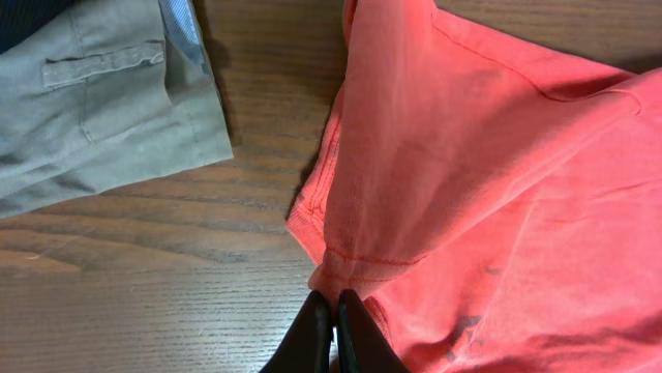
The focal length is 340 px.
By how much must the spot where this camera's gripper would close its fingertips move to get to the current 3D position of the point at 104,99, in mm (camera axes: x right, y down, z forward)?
(-93, -70, 42)

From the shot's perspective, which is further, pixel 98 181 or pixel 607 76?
pixel 607 76

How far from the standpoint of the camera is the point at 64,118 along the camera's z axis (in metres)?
0.136

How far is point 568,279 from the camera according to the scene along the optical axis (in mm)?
239

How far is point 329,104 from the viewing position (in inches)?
8.32

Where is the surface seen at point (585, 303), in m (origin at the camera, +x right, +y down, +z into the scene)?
(0.183, 0.084, 0.241)

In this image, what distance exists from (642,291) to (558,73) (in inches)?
6.92

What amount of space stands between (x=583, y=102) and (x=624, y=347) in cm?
17.8

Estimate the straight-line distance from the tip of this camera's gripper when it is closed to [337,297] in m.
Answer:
0.003

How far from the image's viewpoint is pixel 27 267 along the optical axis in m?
0.189

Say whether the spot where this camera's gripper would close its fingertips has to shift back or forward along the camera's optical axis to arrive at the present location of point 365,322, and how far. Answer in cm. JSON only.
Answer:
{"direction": "back", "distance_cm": 2.4}

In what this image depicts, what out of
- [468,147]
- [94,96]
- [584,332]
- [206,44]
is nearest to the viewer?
[94,96]

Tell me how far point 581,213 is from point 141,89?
0.282 m

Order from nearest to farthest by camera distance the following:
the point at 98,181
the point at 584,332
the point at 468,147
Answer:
the point at 98,181 < the point at 468,147 < the point at 584,332

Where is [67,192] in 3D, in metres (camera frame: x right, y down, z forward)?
(-0.131, 0.003, 0.164)

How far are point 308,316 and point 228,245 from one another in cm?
14.4

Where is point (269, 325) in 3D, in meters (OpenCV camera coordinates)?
(-0.041, 0.088, 0.212)

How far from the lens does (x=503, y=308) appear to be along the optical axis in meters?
0.229

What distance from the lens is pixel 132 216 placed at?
0.196 metres

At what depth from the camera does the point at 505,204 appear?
223 millimetres

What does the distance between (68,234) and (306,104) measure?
0.518 feet

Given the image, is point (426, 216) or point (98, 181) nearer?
point (98, 181)

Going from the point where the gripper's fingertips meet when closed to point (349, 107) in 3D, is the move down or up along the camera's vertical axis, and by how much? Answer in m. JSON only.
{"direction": "up", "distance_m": 0.077}

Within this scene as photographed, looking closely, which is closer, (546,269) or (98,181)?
(98,181)

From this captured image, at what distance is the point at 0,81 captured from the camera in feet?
0.433

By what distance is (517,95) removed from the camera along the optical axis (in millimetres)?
226

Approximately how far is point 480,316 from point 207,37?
246 mm
